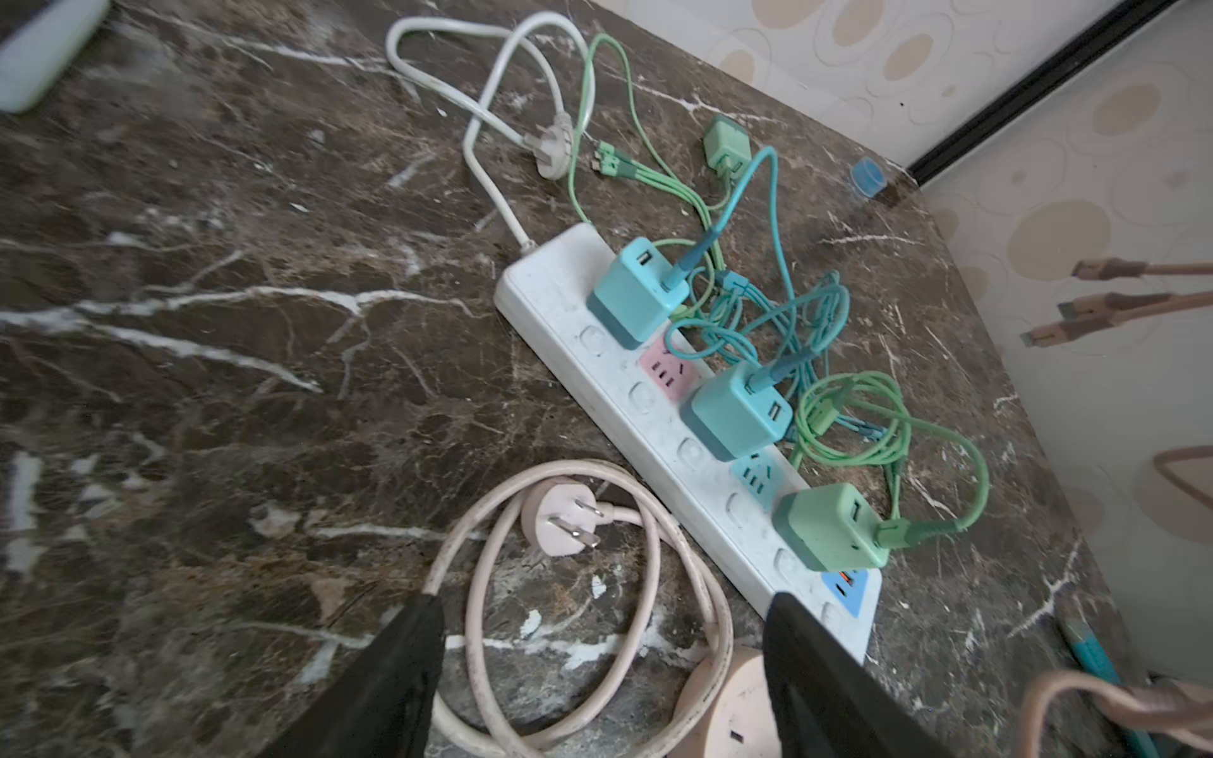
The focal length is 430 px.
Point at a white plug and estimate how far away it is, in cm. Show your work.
Position in the image: (562, 511)
Endpoints: (526, 493), (598, 541)
Span in the image = √((598 - 526)² + (541 - 493)²) = 87 px
Actual span ≈ 4.1 cm
Distance from the camera = focal length · actual span / span in the image = 430 · 4.1 / 87 = 20.3 cm
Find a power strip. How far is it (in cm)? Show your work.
Position in the image: (629, 388)
Endpoints: (532, 252), (865, 651)
Span in the image = √((865 - 532)² + (651 - 252)²) = 520 px
Actual span ≈ 29.6 cm
Distance from the camera = focal length · actual span / span in the image = 430 · 29.6 / 520 = 24.5 cm
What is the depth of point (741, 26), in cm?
52.3
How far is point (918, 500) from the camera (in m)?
0.39
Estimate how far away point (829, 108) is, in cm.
63.7
